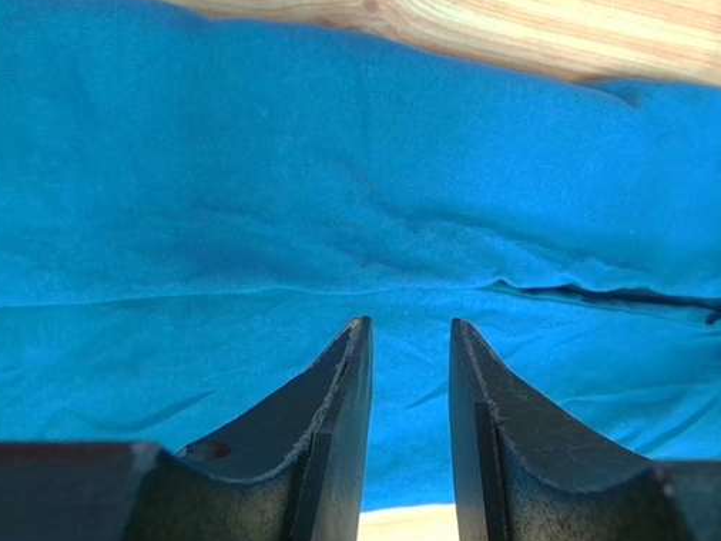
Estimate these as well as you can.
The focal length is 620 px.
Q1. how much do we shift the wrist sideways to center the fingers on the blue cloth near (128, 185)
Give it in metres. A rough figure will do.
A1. For the blue cloth near (128, 185): 0.09 m to the left.

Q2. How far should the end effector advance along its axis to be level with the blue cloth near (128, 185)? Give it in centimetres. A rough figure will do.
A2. 6 cm more.

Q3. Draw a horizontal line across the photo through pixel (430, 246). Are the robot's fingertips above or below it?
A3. The robot's fingertips appear below pixel (430, 246) in the photo.

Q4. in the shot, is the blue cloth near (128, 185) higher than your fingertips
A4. Yes.

